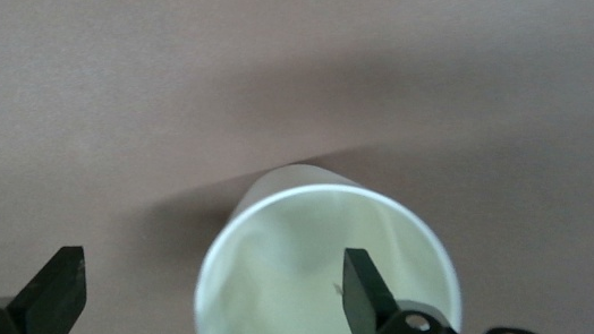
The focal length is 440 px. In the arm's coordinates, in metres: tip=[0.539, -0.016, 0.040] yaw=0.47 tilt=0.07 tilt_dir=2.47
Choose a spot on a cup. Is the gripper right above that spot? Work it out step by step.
Cup: pixel (269, 311)
Spot straight below the gripper: (214, 272)
Gap right in the image ≈ 0.021 m
Gap up in the image ≈ -0.027 m
Image right, in the arm's axes = (cos(yaw), sin(yaw)) = (cos(0.47), sin(0.47)) = (0.892, 0.453)
Image up, in the arm's axes = (-sin(yaw), cos(yaw)) = (-0.453, 0.892)
Move = gap right × image right + gap up × image up = 0.021 × (0.892, 0.453) + (-0.027) × (-0.453, 0.892) = (0.031, -0.015) m
Goal = tip + move = (0.539, -0.016) + (0.031, -0.015) = (0.570, -0.031) m
Distance to move = √(0.031² + (-0.015)²) = 0.034 m
Lined up (within 0.02 m)? 0.034 ≥ 0.02, so no
